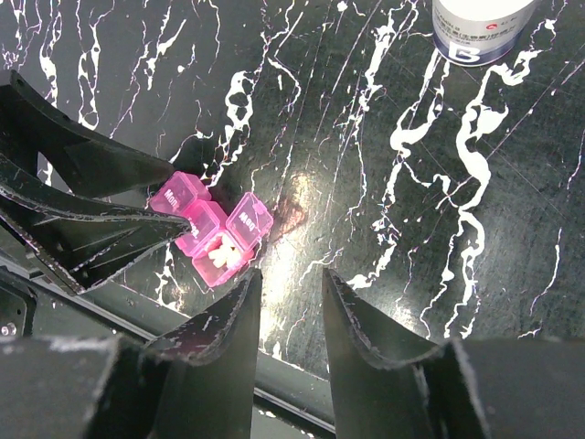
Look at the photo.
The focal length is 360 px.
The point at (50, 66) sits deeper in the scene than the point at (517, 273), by 13.0 cm.
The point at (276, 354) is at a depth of 27.0 cm.
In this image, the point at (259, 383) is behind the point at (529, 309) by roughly 7.7 cm.
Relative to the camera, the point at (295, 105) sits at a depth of 25.7 cm.
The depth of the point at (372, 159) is 24.0 cm.
